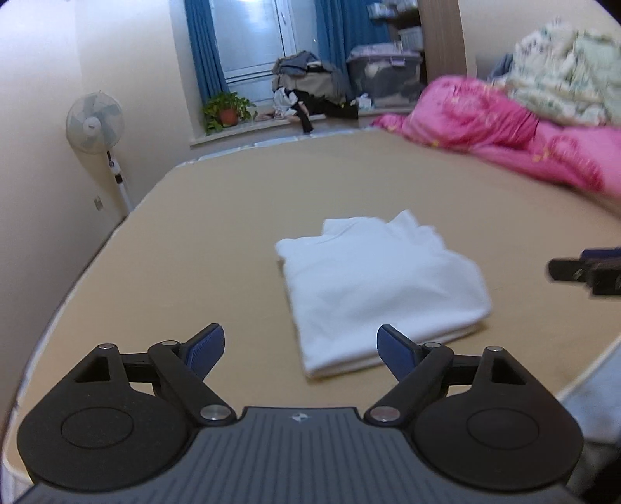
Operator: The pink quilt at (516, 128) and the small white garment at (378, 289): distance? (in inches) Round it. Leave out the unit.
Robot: 39
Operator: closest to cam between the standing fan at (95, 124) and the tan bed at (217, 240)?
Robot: tan bed
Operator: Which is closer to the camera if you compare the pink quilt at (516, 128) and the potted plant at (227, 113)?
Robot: pink quilt
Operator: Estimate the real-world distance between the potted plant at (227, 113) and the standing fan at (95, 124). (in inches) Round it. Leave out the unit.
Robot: 42
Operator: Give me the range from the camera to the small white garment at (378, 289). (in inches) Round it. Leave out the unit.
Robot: 14
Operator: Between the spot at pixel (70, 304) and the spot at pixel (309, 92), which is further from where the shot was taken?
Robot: spot at pixel (309, 92)
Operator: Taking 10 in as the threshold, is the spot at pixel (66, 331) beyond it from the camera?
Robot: Yep
